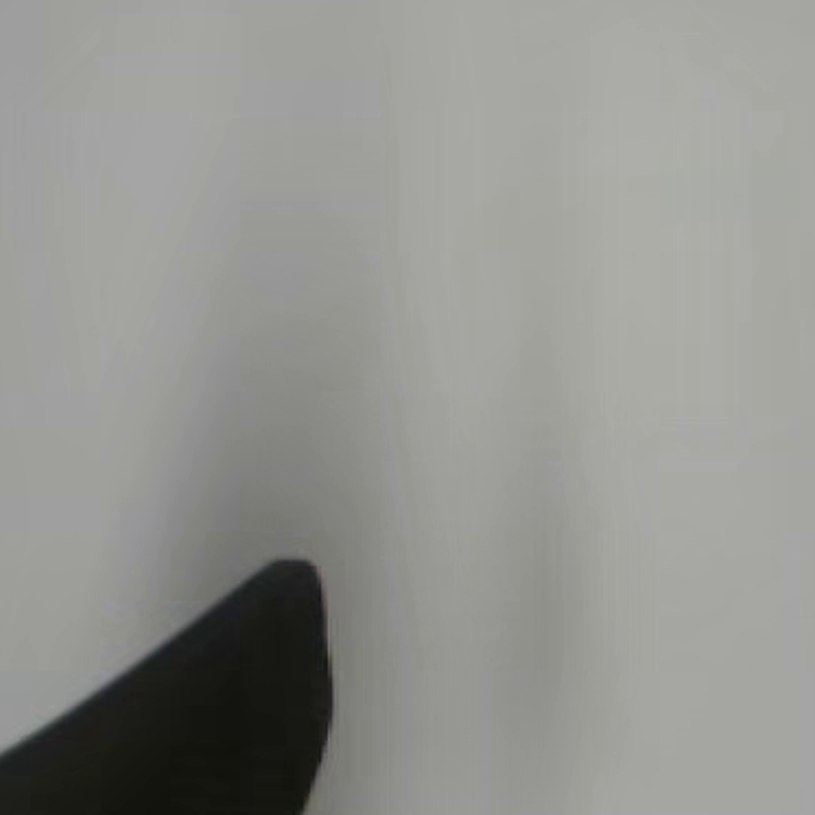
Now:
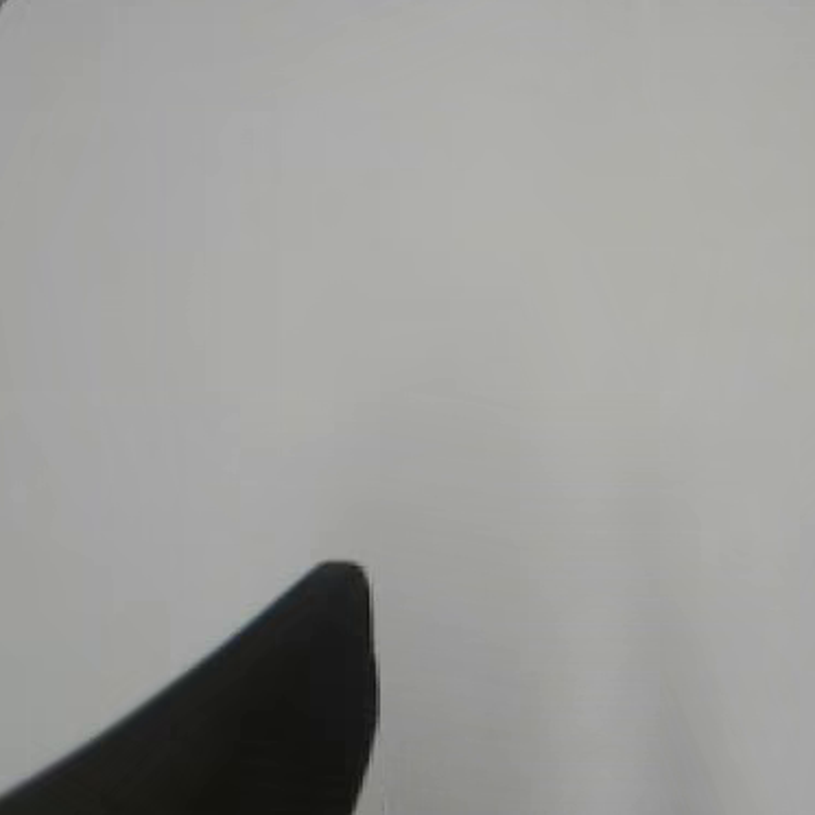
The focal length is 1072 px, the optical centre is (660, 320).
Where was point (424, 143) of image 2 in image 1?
[291, 323]
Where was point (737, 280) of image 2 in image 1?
[679, 605]
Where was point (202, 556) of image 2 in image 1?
out of view
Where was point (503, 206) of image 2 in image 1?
[393, 450]
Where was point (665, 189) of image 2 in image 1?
[600, 435]
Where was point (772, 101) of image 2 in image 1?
[741, 288]
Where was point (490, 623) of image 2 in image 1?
out of view
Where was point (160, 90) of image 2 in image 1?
out of view
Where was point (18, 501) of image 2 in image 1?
out of view
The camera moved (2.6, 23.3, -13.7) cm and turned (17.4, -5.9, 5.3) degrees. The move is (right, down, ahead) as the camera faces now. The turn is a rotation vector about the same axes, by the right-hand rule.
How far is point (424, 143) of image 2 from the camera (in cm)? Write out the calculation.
In image 1: (291, 323)
Lens distortion: small
With the camera's turn undone = (291, 323) rotated by (-17.4, 5.9, -5.3) degrees = (413, 684)
Parallax in y = 684 - 143 = 541 px
Pixels from centre = 684 - 320 = 364 px
Depth = (focal length * move down - pixels from centre * move ahead) / parallax = (1072 * 23.3 - 364 * (-13.7)) / 541 = (24977.6 - (-4986.8)) / 541 = 29964.4 / 541 = 55.4 cm
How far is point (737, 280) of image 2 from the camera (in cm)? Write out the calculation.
In image 1: (679, 605)
Lens distortion: small
With the camera's turn undone = (679, 605) rotated by (-17.4, 5.9, -5.3) degrees = (849, 993)
Parallax in y = 993 - 280 = 713 px
Pixels from centre = 993 - 320 = 673 px
Depth = (focal length * move down - pixels from centre * move ahead) / parallax = (1072 * 23.3 - 673 * (-13.7)) / 713 = (24977.6 - (-9220.1)) / 713 = 34197.7 / 713 = 48.0 cm
